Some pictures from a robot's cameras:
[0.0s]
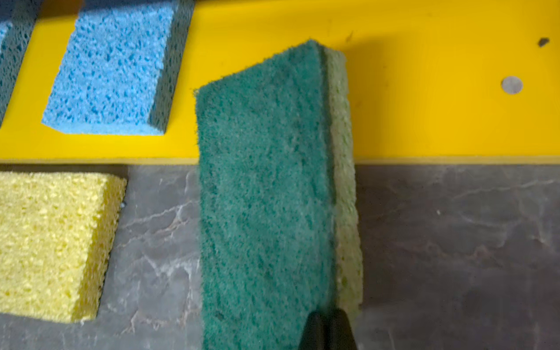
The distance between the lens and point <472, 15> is 0.147 m.
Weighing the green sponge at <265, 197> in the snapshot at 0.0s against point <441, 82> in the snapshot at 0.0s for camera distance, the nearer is the green sponge at <265, 197> in the snapshot at 0.0s.
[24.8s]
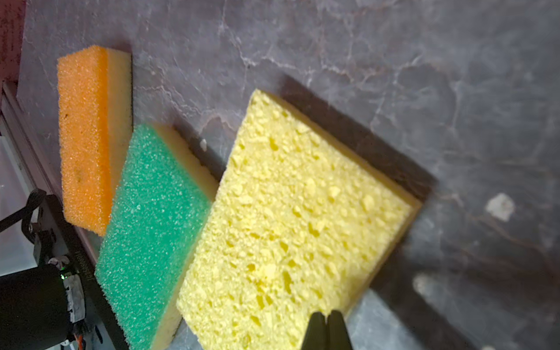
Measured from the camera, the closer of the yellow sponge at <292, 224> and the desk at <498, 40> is the desk.
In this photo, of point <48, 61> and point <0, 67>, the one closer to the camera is point <48, 61>.
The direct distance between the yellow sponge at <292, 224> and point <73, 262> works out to 0.253 m.
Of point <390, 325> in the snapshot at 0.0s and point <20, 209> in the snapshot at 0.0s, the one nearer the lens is point <390, 325> in the snapshot at 0.0s.
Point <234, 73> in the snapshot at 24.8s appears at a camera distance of 0.152 m.
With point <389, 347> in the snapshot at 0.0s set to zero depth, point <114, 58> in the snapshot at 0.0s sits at 0.059 m.
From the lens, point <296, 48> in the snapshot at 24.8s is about 0.126 m away.
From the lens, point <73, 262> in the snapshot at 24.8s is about 0.285 m away.
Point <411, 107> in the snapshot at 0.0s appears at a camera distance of 0.147 m.
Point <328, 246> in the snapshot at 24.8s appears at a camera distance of 0.102 m.
